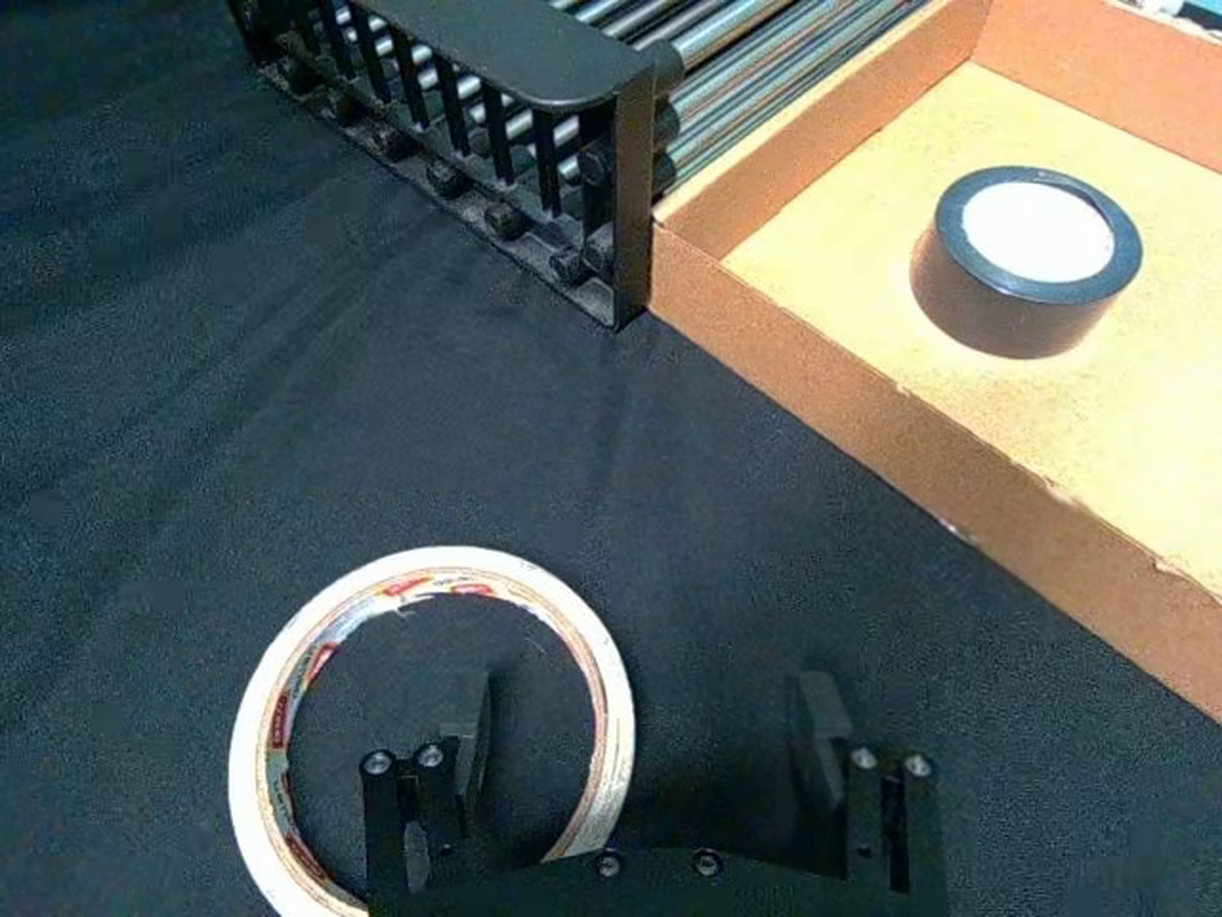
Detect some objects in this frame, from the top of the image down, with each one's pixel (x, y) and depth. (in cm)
1. black metal roller rack: [464, 100]; 28.9 cm
2. dark brown tape roll: [988, 308]; 22.1 cm
3. cardboard box: [1093, 474]; 21.1 cm
4. white tape roll: [272, 847]; 15.9 cm

